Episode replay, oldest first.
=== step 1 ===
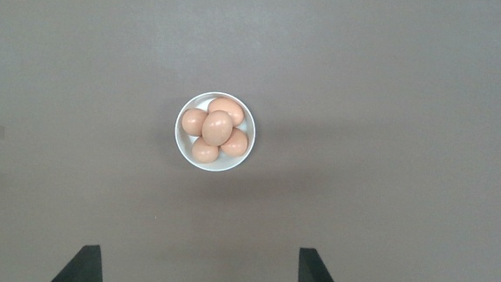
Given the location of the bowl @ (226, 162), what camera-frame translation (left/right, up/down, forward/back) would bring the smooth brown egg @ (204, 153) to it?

Right by 3.2cm, down by 1.4cm, forward by 1.5cm.

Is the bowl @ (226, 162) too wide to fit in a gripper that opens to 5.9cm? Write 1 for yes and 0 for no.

1

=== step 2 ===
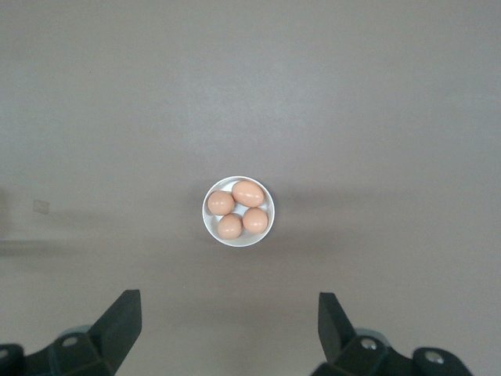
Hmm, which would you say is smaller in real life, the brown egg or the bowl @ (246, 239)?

The brown egg.

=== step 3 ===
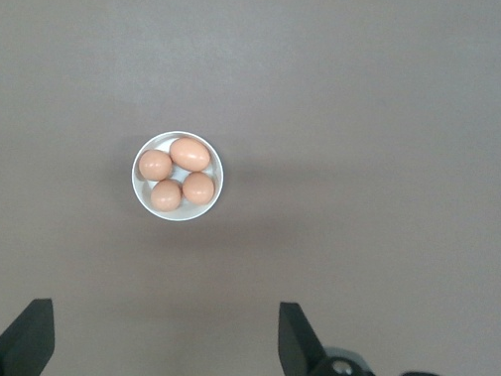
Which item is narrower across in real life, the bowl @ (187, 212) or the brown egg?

The brown egg.

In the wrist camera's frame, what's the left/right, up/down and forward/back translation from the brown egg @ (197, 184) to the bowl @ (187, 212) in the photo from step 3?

Left by 1.5cm, down by 3.6cm, forward by 1.3cm.

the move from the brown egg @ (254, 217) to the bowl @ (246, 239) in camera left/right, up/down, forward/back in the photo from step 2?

Left by 1.4cm, down by 3.8cm, forward by 1.3cm.

